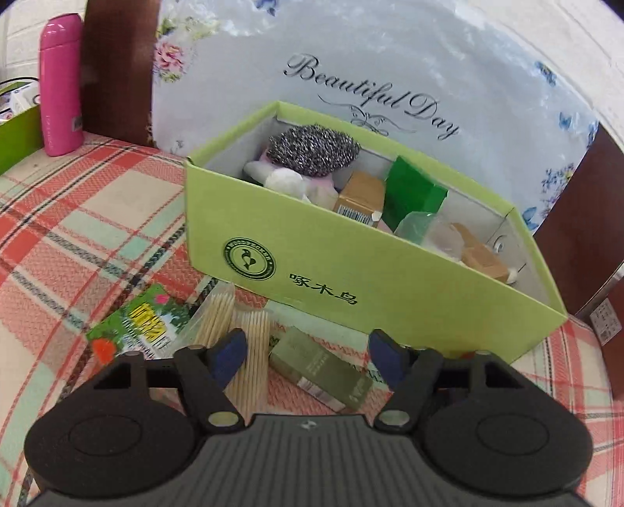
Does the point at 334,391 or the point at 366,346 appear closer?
the point at 334,391

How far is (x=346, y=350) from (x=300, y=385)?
0.047 metres

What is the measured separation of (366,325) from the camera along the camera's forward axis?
7.79 inches

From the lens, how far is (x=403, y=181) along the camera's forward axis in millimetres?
243

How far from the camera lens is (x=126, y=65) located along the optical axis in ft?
0.780

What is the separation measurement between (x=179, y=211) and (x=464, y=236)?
0.260 metres

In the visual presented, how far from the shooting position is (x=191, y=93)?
25.5 cm

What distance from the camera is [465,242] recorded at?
0.230 meters

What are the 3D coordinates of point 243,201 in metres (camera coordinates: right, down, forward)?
(-0.034, -0.033, 0.149)

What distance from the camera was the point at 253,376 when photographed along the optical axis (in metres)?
0.147

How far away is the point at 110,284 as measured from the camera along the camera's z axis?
173 mm

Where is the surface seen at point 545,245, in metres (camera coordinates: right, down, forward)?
(0.302, -0.024, 0.276)

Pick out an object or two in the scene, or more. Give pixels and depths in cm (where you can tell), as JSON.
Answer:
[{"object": "toothpick packet", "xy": [250, 351]}, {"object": "small olive box", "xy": [323, 370], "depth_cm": 15.9}, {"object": "green box", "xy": [351, 269], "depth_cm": 16.4}, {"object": "pink flask", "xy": [61, 84]}, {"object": "bright green packet", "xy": [412, 195], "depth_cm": 23.3}, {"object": "silver scourer", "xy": [314, 148], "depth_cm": 22.9}]

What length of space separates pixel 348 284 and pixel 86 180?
28.8cm

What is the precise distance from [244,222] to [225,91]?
18.6cm

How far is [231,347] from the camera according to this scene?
11.4 centimetres

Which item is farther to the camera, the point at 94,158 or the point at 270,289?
the point at 94,158

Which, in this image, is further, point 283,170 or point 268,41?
point 268,41
